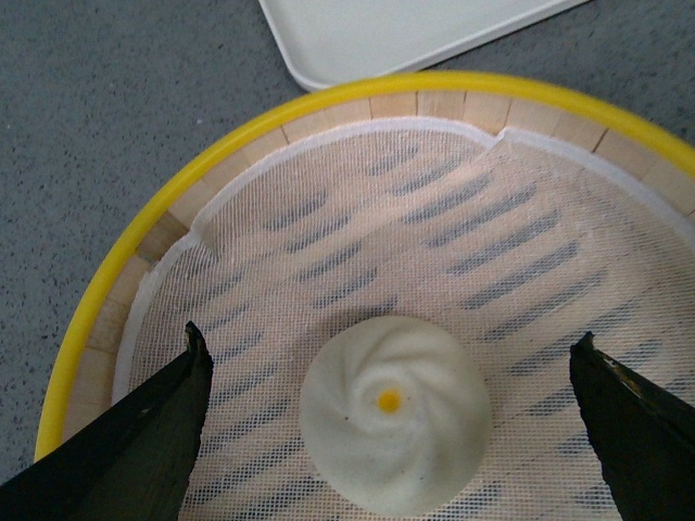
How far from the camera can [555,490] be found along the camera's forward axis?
13.2 cm

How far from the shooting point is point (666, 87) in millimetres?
204

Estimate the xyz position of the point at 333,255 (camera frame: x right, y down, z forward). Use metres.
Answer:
(-0.005, -0.005, 0.176)

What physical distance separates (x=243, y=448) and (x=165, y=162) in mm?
170

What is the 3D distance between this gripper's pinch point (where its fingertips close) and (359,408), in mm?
27

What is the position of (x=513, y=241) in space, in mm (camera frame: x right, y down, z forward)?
(64, -10, 166)

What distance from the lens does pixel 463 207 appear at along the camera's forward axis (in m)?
0.17

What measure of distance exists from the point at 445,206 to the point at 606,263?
0.06 m

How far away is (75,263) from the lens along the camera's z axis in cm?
23.2

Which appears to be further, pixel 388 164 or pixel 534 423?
pixel 388 164

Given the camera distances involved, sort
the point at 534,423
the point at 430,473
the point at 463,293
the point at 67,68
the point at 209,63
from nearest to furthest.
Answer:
1. the point at 430,473
2. the point at 534,423
3. the point at 463,293
4. the point at 209,63
5. the point at 67,68

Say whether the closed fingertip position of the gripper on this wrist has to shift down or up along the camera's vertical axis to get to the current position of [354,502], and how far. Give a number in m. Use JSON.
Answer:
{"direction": "down", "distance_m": 0.045}

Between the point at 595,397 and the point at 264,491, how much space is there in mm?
109

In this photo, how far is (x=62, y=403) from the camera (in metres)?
0.13

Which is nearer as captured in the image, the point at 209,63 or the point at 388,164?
the point at 388,164

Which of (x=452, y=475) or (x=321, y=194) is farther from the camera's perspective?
(x=321, y=194)

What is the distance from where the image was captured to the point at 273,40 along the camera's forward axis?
0.27 meters

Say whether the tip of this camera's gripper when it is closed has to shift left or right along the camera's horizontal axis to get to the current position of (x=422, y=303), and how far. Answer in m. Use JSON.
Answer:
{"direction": "right", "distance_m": 0.020}

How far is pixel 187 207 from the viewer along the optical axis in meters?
0.16

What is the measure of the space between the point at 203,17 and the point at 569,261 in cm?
27.7

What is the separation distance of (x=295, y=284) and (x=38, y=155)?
0.21 meters

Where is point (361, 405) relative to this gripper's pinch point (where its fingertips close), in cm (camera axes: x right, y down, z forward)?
(-0.5, 1.7, 2.0)

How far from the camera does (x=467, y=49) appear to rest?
229 millimetres

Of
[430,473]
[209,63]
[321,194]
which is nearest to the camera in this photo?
[430,473]

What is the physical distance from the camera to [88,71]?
0.29 meters

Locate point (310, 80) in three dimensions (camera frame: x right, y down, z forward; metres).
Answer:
(-0.020, -0.102, 0.237)

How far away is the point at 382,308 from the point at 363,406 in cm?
4.9
